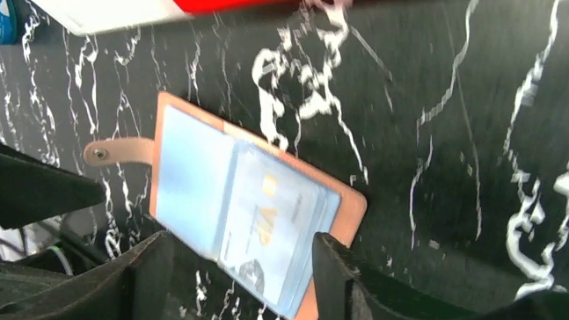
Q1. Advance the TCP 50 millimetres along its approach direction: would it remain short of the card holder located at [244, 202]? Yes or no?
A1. yes

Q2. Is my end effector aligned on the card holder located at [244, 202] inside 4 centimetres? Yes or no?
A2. no

